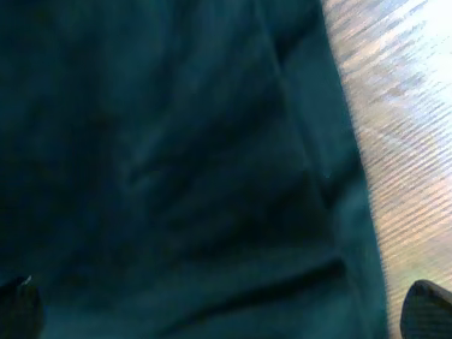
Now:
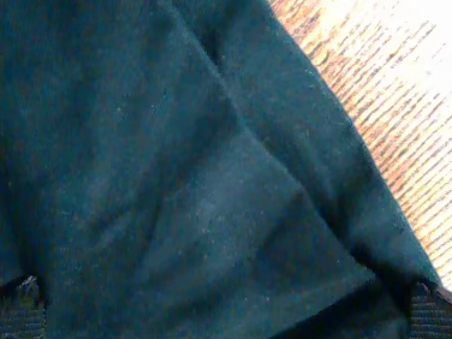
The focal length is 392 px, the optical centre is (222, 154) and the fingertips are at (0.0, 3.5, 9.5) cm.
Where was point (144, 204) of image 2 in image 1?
[187, 160]
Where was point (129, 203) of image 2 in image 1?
[175, 155]
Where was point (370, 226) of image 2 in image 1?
[350, 208]
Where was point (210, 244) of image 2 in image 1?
[230, 202]
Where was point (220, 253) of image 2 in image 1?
[235, 210]
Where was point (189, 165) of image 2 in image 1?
[234, 135]
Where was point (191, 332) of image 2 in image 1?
[190, 273]
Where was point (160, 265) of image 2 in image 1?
[183, 212]
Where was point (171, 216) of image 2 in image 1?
[207, 172]
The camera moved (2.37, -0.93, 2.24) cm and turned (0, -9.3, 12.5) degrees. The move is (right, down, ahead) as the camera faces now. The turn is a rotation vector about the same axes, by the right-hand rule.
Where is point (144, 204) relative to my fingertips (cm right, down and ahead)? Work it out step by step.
Match in image 1: (187, 160)
Lens distortion: small
Corrected for the turn = (187, 160) rotated by (0, 9.3, -12.5) degrees = (252, 160)
Shift in x = 252 - 144 = 108 px
Pixels from centre = 252 - 222 = 30 px
Depth = (focal length · move right - pixels from centre · move ahead) / shift = (392 · 2.37 - 30 · 2.24) / 108 = (929.04 - 67.2) / 108 = 861.84 / 108 = 8.0 cm
Right of the camera = (x - centre x) · depth / focal length = (144 - 222) · 8.0 / 392 = -1.6 cm
Down from the camera = (y - centre y) · depth / focal length = (204 - 154) · 8.0 / 392 = 1.0 cm
From the fingertips = (right, down, depth) - fingertips = (-1.6, 1.0, 8.0) - (0.0, 3.5, 9.5) = (-1.6, -2.5, -1.5) cm
Would the fingertips close on that exact spot? no
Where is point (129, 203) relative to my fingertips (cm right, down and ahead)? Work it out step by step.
Match in image 1: (175, 155)
Lens distortion: small
Corrected for the turn = (175, 155) rotated by (0, 9.3, -12.5) degrees = (240, 158)
Shift in x = 240 - 129 = 111 px
Pixels from centre = 240 - 222 = 18 px
Depth = (focal length · move right - pixels from centre · move ahead) / shift = (392 · 2.37 - 18 · 2.24) / 111 = (929.04 - 40.32) / 111 = 888.72 / 111 = 8.0 cm
Right of the camera = (x - centre x) · depth / focal length = (129 - 222) · 8.0 / 392 = -1.9 cm
Down from the camera = (y - centre y) · depth / focal length = (203 - 154) · 8.0 / 392 = 1.0 cm
From the fingertips = (right, down, depth) - fingertips = (-1.9, 1.0, 8.0) - (0.0, 3.5, 9.5) = (-1.9, -2.5, -1.5) cm
Would the fingertips close on that exact spot? no
